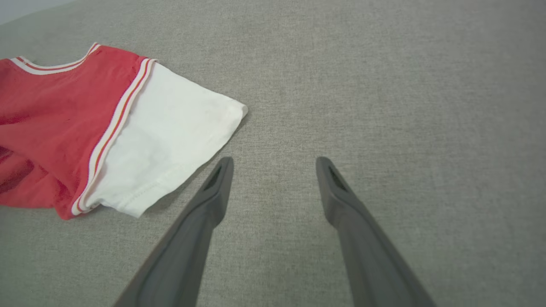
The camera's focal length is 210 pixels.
- distance camera to the spot at x=323, y=109 (centimeters): 17.4
- the spot at x=186, y=170 camera distance (centimeters): 16.7
- farther from lens, the spot at x=487, y=264 or the spot at x=97, y=198: spot at x=97, y=198
- estimated 3D distance, the spot at x=86, y=296 to the spot at x=431, y=98 (centimeters): 31.8
- the spot at x=431, y=98 distance from lens (centimeters): 16.6
- depth at the spot at x=165, y=116 (centimeters): 19.0
- the spot at x=86, y=296 distance from lens (centimeters): 15.4
